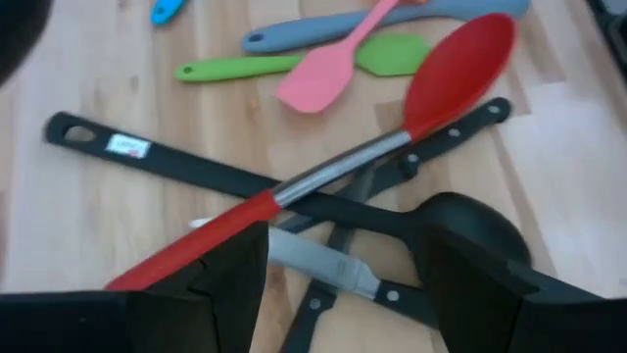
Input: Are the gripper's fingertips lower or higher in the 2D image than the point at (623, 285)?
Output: In the 2D image, the gripper's fingertips appear higher than the point at (623, 285).
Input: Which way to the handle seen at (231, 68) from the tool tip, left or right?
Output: Left, as far as I can tell.
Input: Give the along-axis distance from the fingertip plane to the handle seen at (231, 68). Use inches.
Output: Around 6.5 inches to go.
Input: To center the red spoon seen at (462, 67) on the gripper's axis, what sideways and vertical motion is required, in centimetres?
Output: The gripper should go 10.1 centimetres to the right and 5.4 centimetres up.
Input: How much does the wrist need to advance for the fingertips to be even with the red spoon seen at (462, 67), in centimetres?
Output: Still 15.7 centimetres.
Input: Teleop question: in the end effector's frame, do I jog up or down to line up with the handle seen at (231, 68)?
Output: In the gripper's frame, the vertical direction toward the handle seen at (231, 68) is up.
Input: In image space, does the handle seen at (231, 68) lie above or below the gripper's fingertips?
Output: In the picture, the handle seen at (231, 68) is above the gripper's fingertips.
